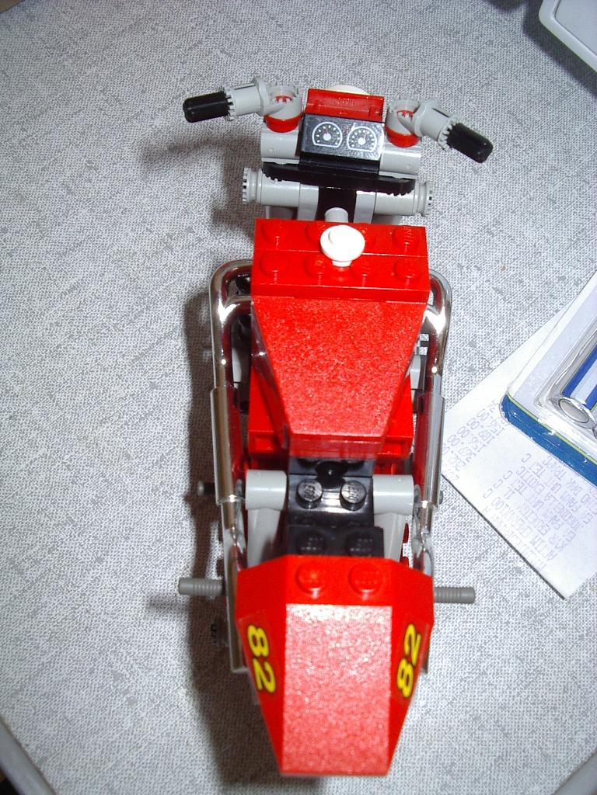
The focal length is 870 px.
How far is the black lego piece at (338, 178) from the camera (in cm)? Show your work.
Edge pixels: (262, 171), (413, 187)
Real size ≈ 3.2 cm
Apparent size = √((413 − 262)² + (187 − 171)²) = 152 px
Distance = focal length × real size / apparent size = 870 × 3.2 / 152 = 18.3 cm
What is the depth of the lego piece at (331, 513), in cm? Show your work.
Edge pixels: (280, 530), (382, 530)
Real size ≈ 1.8 cm
Apparent size = 382 − 280 = 102 px
Distance = focal length × real size / apparent size = 870 × 1.8 / 102 = 15.4 cm
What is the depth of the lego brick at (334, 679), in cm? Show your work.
Edge pixels: (334, 556), (334, 776)
Real size ≈ 3.5 cm
Apparent size = 776 − 556 = 220 px
Distance = focal length × real size / apparent size = 870 × 3.5 / 220 = 13.8 cm
